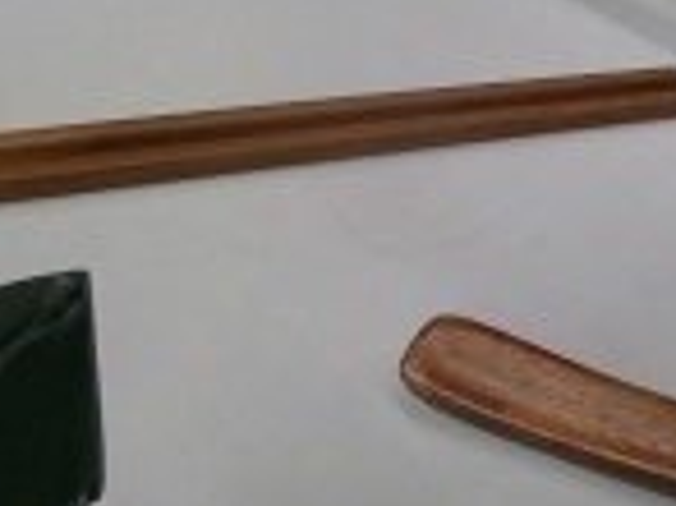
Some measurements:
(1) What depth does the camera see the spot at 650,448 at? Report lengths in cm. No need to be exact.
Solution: About 15 cm.
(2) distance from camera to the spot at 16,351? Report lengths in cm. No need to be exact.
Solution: Roughly 7 cm from the viewpoint.
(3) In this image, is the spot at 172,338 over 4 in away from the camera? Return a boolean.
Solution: True
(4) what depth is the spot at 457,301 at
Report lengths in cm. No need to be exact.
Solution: I'd estimate 18 cm.
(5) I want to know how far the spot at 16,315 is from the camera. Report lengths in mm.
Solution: About 77 mm from the camera.
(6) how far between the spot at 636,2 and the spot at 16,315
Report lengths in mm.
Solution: About 186 mm, straight-line.
